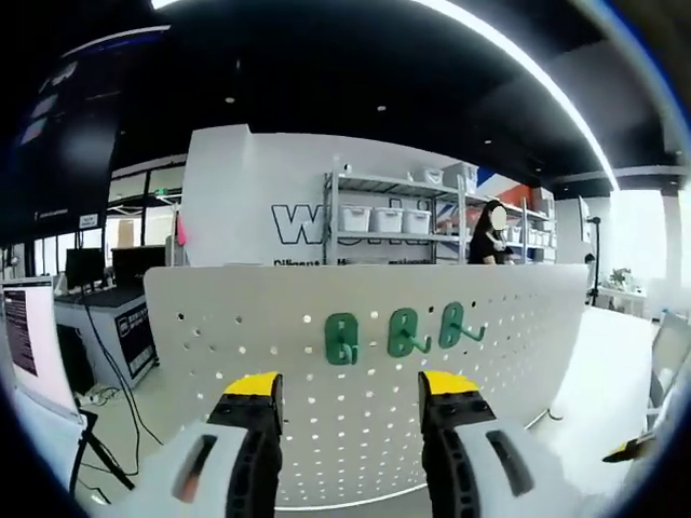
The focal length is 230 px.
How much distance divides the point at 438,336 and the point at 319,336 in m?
0.109

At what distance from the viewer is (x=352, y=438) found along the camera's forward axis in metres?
0.186

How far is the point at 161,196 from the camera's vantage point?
2446mm

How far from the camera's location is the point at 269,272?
15.5cm

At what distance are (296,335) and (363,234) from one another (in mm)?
2057

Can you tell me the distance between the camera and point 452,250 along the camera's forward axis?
299.1 centimetres

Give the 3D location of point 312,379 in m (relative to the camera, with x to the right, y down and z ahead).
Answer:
(-0.029, 0.092, 0.170)

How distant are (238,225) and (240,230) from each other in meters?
0.069

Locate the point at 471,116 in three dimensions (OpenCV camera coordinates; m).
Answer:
(1.487, -1.817, 2.001)

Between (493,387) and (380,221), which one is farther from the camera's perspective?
(380,221)

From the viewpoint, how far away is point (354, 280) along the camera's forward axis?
0.552ft

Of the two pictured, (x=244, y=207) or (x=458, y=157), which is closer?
(x=244, y=207)

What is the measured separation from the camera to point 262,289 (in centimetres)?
15.5

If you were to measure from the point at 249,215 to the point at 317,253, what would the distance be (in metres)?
0.927

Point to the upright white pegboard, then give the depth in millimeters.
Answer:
(238, 313), 152 millimeters

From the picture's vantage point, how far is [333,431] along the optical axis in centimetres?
18.0

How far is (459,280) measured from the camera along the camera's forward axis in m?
0.189

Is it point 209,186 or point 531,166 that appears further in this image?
point 531,166
